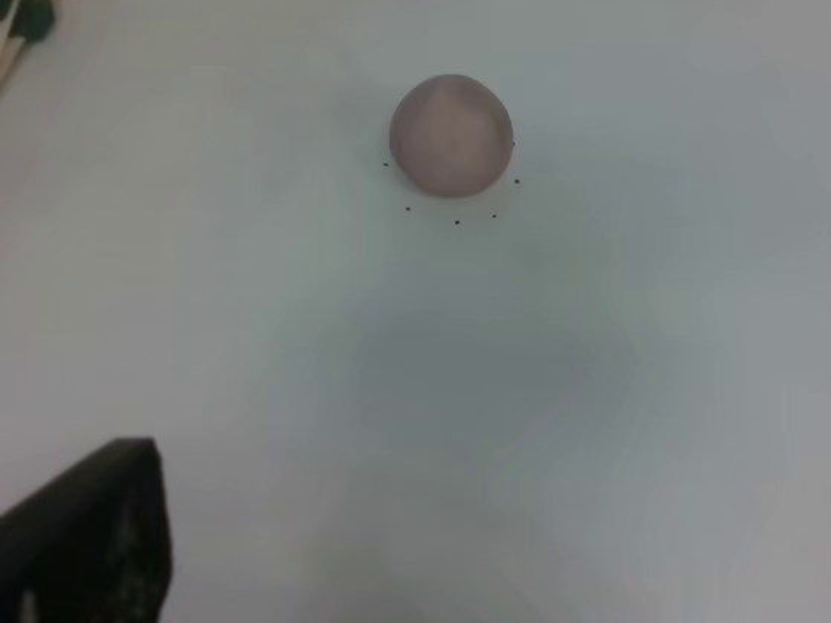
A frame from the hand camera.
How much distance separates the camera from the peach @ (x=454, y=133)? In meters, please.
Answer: I'd say 0.466 m.
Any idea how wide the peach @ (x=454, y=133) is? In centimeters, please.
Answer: Around 6.6 cm, I'd say.
